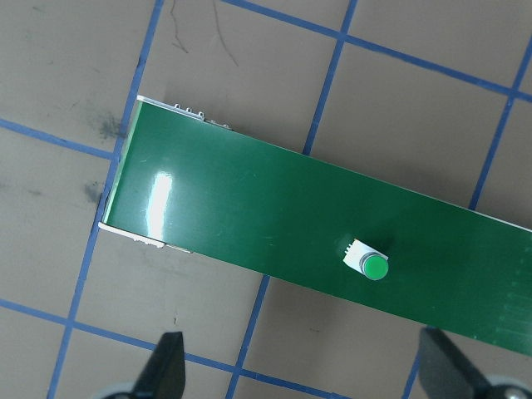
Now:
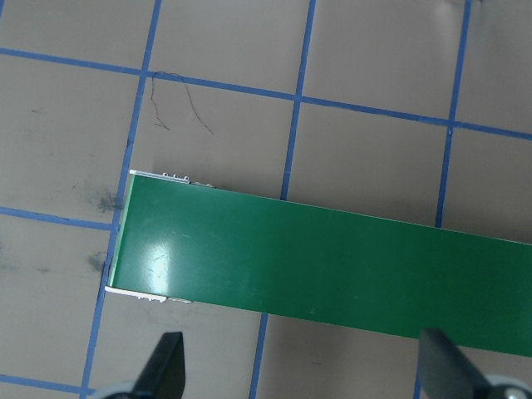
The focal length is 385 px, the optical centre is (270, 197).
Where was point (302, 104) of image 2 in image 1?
[345, 44]
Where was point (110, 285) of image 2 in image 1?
[105, 222]
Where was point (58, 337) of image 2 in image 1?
[47, 264]
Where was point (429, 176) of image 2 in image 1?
[474, 151]
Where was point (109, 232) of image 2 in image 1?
[109, 161]
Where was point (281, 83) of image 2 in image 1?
[325, 15]
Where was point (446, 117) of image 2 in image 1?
[509, 85]
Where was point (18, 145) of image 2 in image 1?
[15, 47]
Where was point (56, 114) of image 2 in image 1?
[59, 16]
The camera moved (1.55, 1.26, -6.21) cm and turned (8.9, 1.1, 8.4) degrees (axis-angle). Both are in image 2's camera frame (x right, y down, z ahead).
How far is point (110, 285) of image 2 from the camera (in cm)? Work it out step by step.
Match in image 1: (105, 222)
Lens distortion: small
Without the rotation = (105, 222) rotated by (-8.9, -1.1, -8.4) degrees = (102, 309)
Disparity in y = 309 − 285 = 24 px
Pixels from centre = 309 − 197 = 112 px
Depth = (focal length × move down − pixels from centre × move ahead) / disparity = (385 × 1.26 − 112 × (-6.21)) / 24 = (485.1 − (-695.52)) / 24 = 1180.62 / 24 = 49.2 cm
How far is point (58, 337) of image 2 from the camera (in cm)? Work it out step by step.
Match in image 1: (47, 264)
Lens distortion: small
Without the rotation = (47, 264) rotated by (-8.9, -1.1, -8.4) degrees = (44, 364)
Disparity in y = 364 − 337 = 27 px
Pixels from centre = 364 − 197 = 167 px
Depth = (focal length × move down − pixels from centre × move ahead) / disparity = (385 × 1.26 − 167 × (-6.21)) / 27 = (485.1 − (-1037.07)) / 27 = 1522.17 / 27 = 56.4 cm
